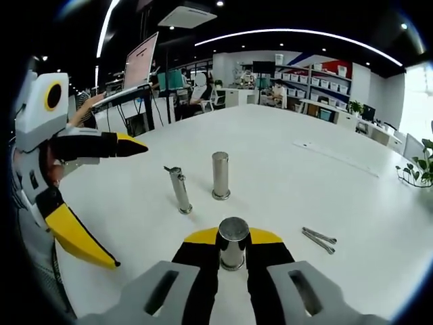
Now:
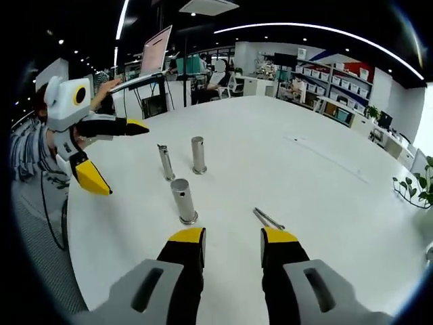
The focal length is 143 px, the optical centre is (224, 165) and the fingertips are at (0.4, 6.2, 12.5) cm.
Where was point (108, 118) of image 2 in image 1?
[92, 132]
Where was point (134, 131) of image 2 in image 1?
[127, 150]
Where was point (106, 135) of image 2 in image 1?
[90, 158]
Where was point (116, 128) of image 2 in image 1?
[104, 148]
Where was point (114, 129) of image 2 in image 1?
[100, 149]
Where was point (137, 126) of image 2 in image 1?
[131, 144]
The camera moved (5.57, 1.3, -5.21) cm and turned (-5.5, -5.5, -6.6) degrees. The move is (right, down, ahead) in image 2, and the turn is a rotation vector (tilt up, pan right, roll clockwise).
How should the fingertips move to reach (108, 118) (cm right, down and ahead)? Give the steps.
Same point in image 1: (92, 132)
Lens distortion: too large to triangulate
Depth: about 16.9 cm
Right of the camera: about -19.3 cm
Down from the camera: about -7.9 cm
Offset = (right, down, depth) - fingertips = (-19.3, -7.9, 16.9) - (0.4, 6.2, 12.5) = (-19.7, -14.1, 4.4) cm
Between the fingers? no
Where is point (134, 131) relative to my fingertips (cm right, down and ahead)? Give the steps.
Same point in image 1: (127, 150)
Lens distortion: too large to triangulate
Depth: about 20.9 cm
Right of the camera: about -15.8 cm
Down from the camera: about -6.1 cm
Offset = (right, down, depth) - fingertips = (-15.8, -6.1, 20.9) - (0.4, 6.2, 12.5) = (-16.2, -12.3, 8.4) cm
Between the fingers? no
